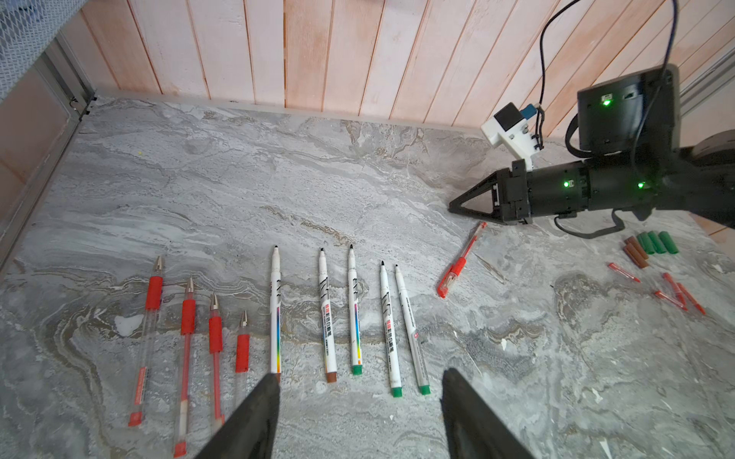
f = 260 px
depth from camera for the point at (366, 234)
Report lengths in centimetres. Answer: 34
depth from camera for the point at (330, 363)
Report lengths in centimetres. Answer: 24
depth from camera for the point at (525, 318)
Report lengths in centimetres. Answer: 33
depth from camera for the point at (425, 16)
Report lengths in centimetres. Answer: 40
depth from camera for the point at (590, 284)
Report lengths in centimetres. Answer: 39
